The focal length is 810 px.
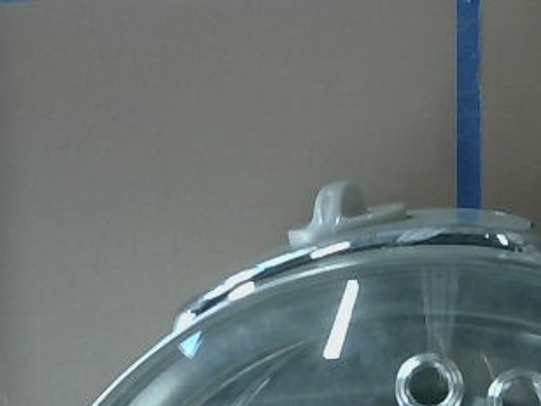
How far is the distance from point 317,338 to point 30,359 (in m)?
0.189

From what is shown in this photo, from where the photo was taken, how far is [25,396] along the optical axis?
0.372m

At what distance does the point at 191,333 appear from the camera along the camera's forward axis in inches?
8.68

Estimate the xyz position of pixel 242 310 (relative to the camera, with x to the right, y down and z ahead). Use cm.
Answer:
(-0.7, 2.9, 21.8)

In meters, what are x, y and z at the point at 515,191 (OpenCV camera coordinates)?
(0.101, -0.005, 0.325)

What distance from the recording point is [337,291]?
21.8 cm

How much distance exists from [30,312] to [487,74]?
225 mm

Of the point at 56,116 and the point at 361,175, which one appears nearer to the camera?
the point at 361,175

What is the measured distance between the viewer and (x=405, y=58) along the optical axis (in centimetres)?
33.8

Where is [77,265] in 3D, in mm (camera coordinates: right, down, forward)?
(-85, 28, 369)

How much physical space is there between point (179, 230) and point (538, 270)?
0.623 ft

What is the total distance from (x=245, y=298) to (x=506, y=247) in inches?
2.81

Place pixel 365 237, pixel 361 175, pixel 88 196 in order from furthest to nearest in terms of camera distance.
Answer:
pixel 88 196 → pixel 361 175 → pixel 365 237

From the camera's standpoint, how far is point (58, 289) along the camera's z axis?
1.216 feet

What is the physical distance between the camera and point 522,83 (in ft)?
1.070

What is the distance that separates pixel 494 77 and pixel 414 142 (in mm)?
42

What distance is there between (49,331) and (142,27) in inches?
5.54

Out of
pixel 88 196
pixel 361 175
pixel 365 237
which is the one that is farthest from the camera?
pixel 88 196

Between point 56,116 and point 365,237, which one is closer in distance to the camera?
point 365,237

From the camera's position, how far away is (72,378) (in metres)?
0.367

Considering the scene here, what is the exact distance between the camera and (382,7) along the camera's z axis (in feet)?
1.119

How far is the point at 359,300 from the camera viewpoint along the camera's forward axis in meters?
0.220
